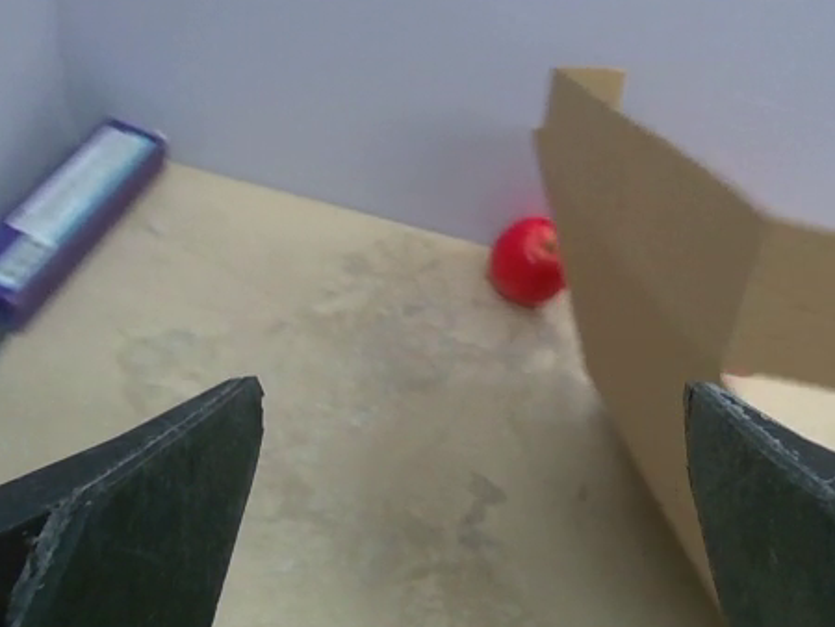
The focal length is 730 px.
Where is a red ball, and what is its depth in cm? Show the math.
Location: (524, 258)
Edges: (517, 223), (532, 307)
Span in pixels = √((532 − 517)² + (307 − 223)²) = 85 px
Actual span ≈ 7.6 cm
Depth = focal length × actual span ÷ span in pixels = 730 × 7.6 ÷ 85 = 65.3 cm
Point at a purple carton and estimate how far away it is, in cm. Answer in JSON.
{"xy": [17, 264], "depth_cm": 48.0}
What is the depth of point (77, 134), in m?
0.606
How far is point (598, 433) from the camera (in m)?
0.618
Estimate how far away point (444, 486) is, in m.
0.540
